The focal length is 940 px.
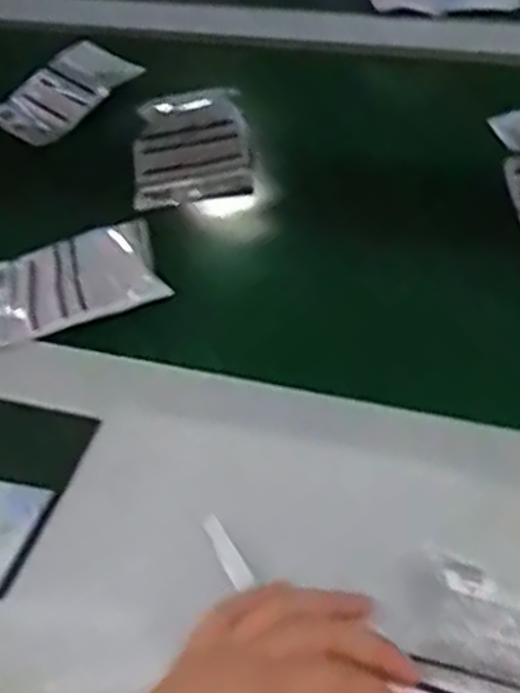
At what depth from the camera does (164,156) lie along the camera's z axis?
79.6cm

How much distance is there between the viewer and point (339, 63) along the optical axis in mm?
871

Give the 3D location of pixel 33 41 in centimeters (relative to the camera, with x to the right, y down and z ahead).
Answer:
(-25.8, -34.9, 107.5)

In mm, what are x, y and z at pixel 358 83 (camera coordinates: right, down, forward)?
(91, -245, 852)

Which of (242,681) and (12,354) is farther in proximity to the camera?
(12,354)

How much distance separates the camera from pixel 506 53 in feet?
2.715

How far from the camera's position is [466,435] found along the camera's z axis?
544mm

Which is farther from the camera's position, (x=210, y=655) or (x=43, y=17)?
(x=43, y=17)

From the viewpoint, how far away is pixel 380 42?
85.8 cm

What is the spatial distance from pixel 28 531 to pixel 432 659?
0.790ft

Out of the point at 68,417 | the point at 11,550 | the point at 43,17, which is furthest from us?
the point at 43,17

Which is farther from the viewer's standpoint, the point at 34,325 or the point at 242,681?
the point at 34,325

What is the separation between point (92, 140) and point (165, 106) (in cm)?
12.2

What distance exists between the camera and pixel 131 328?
670 mm

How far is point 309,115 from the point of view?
0.847 metres

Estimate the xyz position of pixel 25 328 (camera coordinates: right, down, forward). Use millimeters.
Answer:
(-160, -14, 668)

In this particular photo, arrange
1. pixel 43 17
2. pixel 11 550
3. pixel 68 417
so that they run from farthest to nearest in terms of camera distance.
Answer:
pixel 43 17 > pixel 68 417 > pixel 11 550

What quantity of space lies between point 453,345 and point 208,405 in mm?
187

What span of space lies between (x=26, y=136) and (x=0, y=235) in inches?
5.09

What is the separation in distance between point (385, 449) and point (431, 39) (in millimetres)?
469

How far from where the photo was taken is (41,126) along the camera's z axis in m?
0.876

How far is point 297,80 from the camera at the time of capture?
2.822 ft

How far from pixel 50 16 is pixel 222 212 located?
0.398 m
